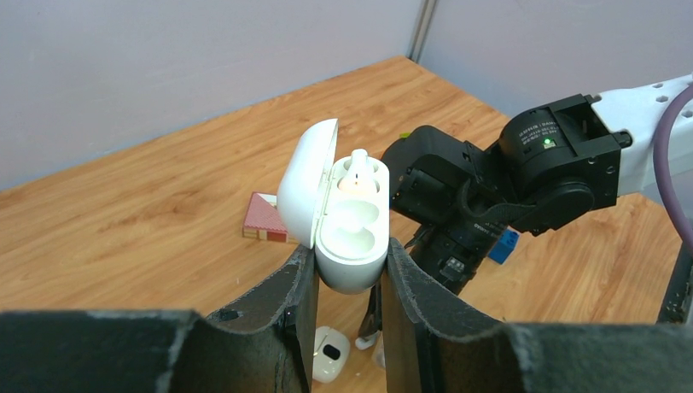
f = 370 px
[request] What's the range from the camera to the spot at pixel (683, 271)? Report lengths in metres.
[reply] 0.578 metres
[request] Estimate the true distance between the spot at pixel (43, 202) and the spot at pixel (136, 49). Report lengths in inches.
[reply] 9.1 inches
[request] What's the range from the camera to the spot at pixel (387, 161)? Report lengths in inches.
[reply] 11.5 inches
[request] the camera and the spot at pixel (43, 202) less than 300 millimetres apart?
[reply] no
